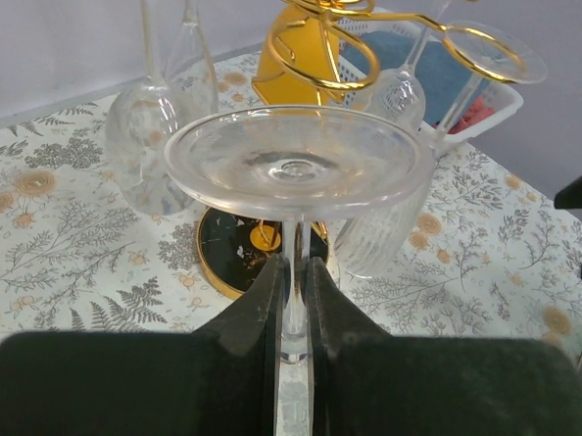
In camera coordinates, the surface at (497, 6) has a depth of 620 mm.
Checking the surface at (312, 66) against the surface at (161, 229), the farther from the camera turns out to be the surface at (161, 229).
In terms of distance to the camera, between the surface at (290, 211) and the surface at (12, 286) the larger belongs to the surface at (12, 286).
The camera depth at the surface at (237, 222) is 449 mm.
